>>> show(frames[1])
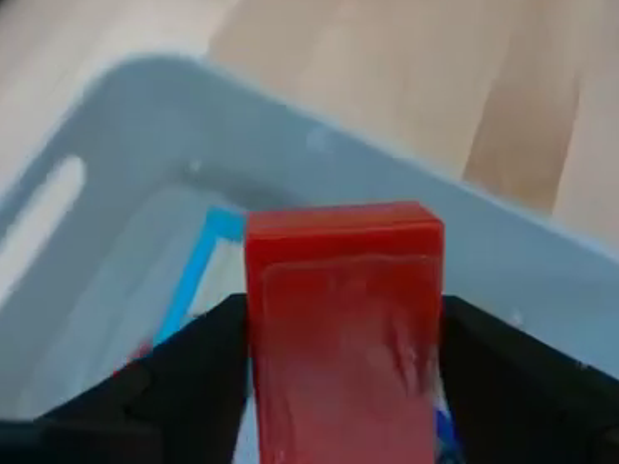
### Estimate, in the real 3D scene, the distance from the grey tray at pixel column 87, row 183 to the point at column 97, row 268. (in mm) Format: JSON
{"result_mm": 48}

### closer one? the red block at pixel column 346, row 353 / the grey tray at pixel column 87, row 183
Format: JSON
{"result": "red block"}

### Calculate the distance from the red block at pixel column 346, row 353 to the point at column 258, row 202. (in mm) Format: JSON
{"result_mm": 143}

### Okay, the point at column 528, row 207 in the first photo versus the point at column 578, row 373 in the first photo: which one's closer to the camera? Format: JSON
{"result": "point at column 578, row 373 in the first photo"}

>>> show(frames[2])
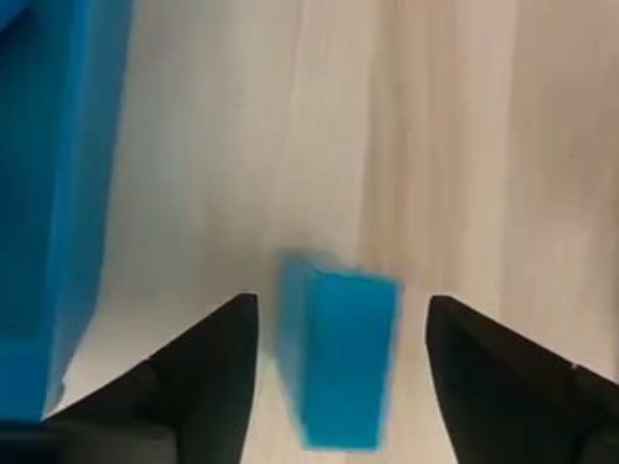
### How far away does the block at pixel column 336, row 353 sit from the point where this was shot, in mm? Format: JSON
{"result_mm": 110}

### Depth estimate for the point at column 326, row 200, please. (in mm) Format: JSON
{"result_mm": 168}

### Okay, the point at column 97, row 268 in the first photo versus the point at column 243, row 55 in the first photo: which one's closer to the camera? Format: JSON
{"result": "point at column 97, row 268 in the first photo"}

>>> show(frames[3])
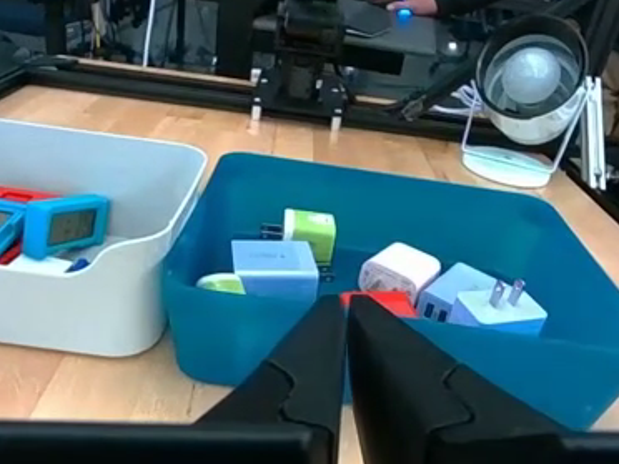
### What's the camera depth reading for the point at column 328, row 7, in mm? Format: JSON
{"result_mm": 660}

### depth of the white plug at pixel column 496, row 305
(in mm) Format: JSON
{"result_mm": 305}

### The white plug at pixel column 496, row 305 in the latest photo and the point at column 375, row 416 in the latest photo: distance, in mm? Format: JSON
{"result_mm": 243}

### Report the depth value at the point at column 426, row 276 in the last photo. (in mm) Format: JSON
{"result_mm": 369}

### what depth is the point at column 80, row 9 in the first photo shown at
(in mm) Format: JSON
{"result_mm": 258}

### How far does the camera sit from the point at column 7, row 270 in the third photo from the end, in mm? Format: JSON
{"result_mm": 159}

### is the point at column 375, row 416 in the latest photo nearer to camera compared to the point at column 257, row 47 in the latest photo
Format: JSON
{"result": true}

